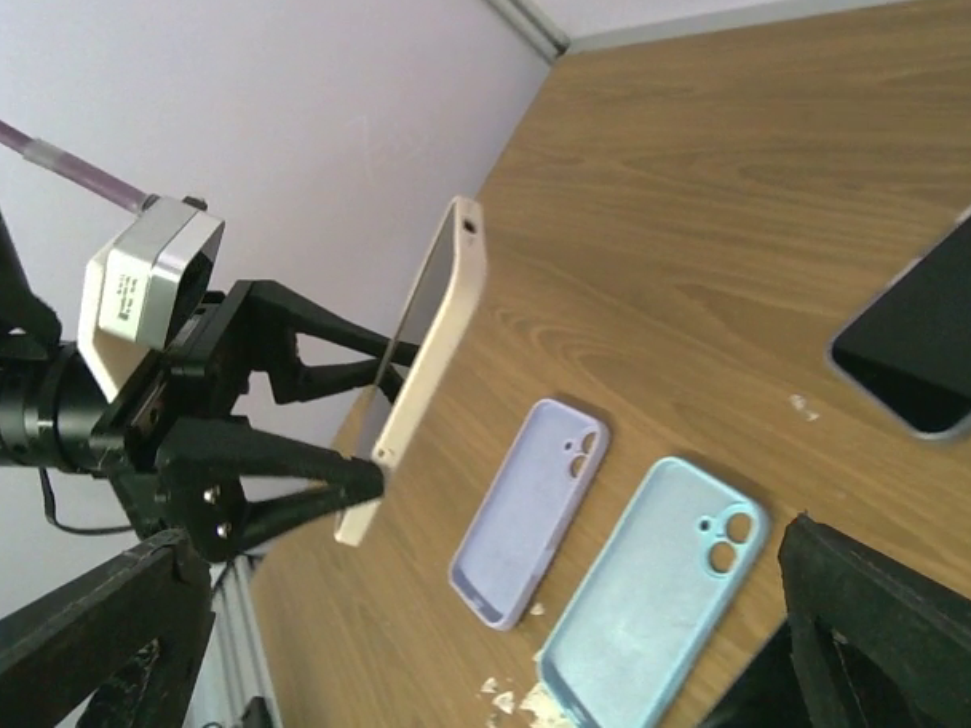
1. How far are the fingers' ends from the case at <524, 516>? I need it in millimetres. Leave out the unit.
345
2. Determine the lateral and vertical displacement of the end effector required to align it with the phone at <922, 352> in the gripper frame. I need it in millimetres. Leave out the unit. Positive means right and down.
196, 55
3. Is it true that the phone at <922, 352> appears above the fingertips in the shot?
yes
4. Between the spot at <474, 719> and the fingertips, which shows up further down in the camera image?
the spot at <474, 719>
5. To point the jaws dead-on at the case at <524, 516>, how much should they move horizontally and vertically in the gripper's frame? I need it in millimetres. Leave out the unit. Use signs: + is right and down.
21, 222
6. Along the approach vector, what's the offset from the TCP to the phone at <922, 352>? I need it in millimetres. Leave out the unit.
181
